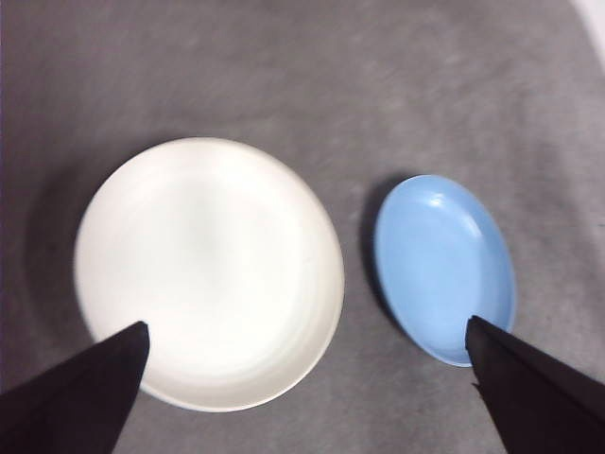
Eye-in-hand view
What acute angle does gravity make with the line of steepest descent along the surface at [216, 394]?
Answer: 34°
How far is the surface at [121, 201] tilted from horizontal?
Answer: 49°
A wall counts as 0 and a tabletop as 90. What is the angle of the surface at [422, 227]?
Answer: 87°
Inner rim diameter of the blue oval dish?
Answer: 19cm
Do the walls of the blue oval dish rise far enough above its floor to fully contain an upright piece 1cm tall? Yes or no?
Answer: yes
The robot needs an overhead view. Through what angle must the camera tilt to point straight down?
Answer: 35°
